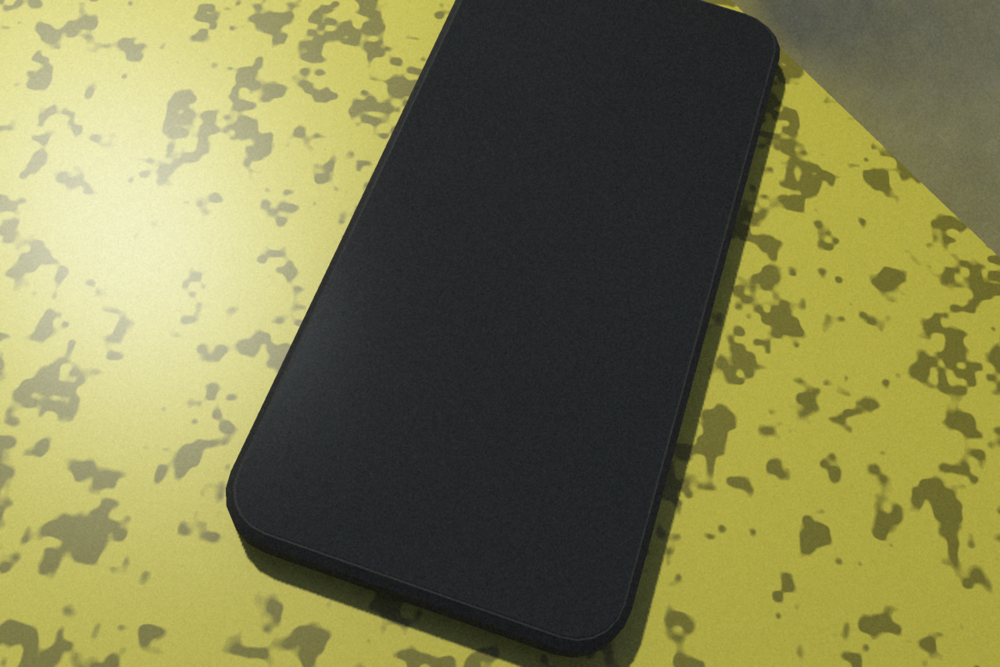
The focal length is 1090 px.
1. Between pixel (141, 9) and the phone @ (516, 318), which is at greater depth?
Pixel (141, 9).
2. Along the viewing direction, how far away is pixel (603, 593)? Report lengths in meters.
Around 0.189 m.
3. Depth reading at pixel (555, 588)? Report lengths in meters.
Around 0.189 m.
